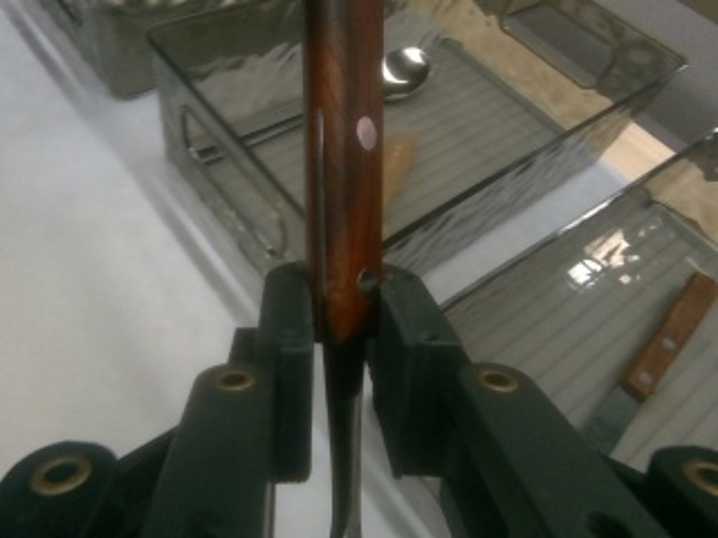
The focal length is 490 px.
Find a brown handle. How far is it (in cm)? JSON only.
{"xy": [665, 346], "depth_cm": 24.5}
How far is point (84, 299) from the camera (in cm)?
23.4
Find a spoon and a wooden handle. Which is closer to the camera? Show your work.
Spoon: at (407, 66), depth ≈ 32.4 cm
Wooden handle: at (330, 249), depth ≈ 8.8 cm
Compare the depths: 8.8 < 32.4
Answer: wooden handle
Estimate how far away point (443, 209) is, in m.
0.193
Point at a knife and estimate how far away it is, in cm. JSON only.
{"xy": [696, 297], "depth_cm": 26.2}
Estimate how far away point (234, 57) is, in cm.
27.0
